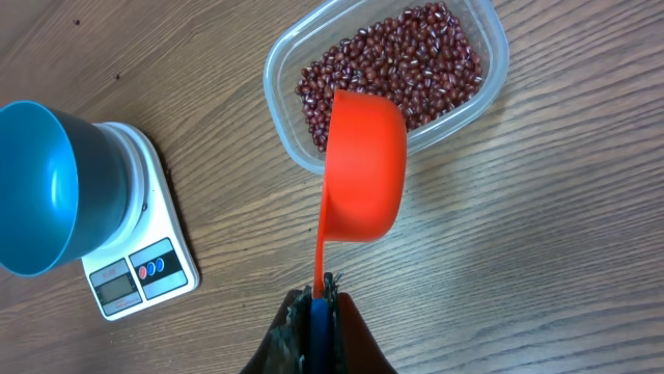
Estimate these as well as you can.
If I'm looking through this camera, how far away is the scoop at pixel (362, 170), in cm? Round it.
12cm

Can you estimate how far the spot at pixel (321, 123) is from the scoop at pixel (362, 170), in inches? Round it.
6in

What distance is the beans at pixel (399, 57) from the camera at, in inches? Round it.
10in

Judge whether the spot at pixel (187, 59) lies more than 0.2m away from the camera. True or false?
True

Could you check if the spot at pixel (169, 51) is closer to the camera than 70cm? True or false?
True

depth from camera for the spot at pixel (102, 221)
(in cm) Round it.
32cm

